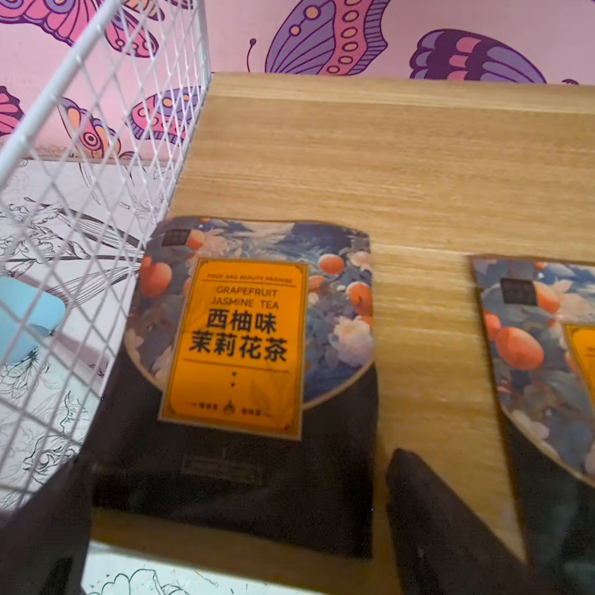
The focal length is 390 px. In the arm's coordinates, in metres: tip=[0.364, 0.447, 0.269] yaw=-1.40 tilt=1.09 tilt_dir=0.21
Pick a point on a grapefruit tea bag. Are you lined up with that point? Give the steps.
Grapefruit tea bag: at (252, 348)
Where the gripper would land if it went straight down: (243, 482)
Gap right in the image ≈ 0.002 m
Gap up in the image ≈ 0.032 m
Image right, in the arm's axes = (cos(yaw), sin(yaw)) = (cos(-1.40), sin(-1.40)) = (0.170, -0.985)
Image up, in the arm's axes = (-sin(yaw), cos(yaw)) = (0.985, 0.170)
Move = gap right · image right + gap up · image up = 0.002 · (0.170, -0.985) + 0.032 · (0.985, 0.170) = (0.032, 0.003) m
Goal = tip + move = (0.364, 0.447) + (0.032, 0.003) = (0.396, 0.450) m
Length of the move = √(0.032² + 0.003²) = 0.032 m
Lined up (within 0.02 m)? 0.032 ≥ 0.02, so no
